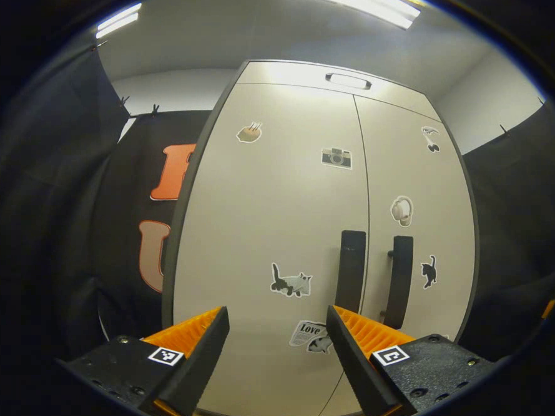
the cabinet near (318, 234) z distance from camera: 24.2 centimetres.
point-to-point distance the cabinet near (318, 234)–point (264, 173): 11.9 centimetres.
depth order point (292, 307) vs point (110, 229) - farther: Point (110, 229).
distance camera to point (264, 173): 27.0 centimetres.
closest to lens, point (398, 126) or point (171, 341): Point (171, 341).
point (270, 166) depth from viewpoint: 27.4 centimetres.
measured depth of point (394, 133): 30.4 centimetres.
